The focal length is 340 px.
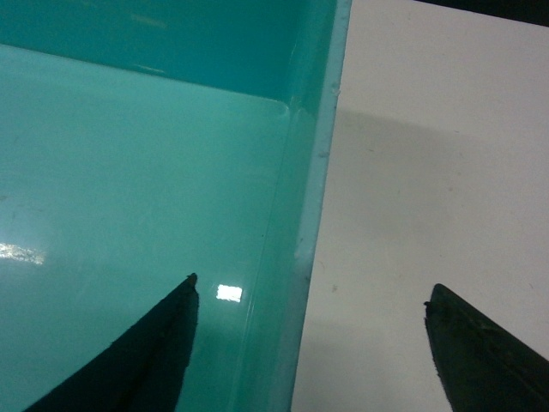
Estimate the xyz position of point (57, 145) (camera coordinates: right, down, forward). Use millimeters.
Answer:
(-112, -34, 171)

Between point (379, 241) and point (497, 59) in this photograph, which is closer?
point (379, 241)

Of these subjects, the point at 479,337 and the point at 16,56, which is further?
the point at 16,56

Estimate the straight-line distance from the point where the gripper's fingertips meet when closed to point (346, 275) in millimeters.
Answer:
68

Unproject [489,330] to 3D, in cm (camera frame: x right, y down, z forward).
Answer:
(4.8, 2.7, 7.9)

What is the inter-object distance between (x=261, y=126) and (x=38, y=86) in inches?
4.75

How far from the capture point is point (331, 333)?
15.4 centimetres

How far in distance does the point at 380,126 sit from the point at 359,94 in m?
0.024

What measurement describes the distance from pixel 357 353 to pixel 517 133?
164 millimetres

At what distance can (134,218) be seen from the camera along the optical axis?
0.531 ft

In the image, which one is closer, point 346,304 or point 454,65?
point 346,304

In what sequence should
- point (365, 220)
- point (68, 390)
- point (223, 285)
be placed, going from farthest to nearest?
point (365, 220)
point (223, 285)
point (68, 390)

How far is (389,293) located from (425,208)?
0.051m

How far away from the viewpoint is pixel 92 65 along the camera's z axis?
0.620 feet

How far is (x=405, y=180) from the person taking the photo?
18.7 cm

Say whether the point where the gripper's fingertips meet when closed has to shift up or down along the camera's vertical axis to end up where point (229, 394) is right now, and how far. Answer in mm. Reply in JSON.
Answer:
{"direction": "down", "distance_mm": 52}

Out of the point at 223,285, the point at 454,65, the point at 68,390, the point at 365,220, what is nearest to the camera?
the point at 68,390

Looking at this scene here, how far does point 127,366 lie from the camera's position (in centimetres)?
6.7

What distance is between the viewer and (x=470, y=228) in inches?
7.09

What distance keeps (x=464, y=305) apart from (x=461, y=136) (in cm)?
14.4

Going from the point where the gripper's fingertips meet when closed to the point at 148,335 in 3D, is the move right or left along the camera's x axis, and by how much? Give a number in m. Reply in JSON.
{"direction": "left", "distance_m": 0.038}

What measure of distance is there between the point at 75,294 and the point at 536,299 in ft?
0.715

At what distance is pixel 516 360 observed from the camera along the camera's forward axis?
0.232 feet

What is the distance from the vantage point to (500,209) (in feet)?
0.609

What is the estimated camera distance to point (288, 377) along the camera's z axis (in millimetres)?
68

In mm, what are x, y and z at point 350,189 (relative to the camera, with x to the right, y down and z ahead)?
(37, -12, 182)

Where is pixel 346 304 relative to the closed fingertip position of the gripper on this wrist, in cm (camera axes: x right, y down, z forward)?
(2.1, 2.0, 5.9)
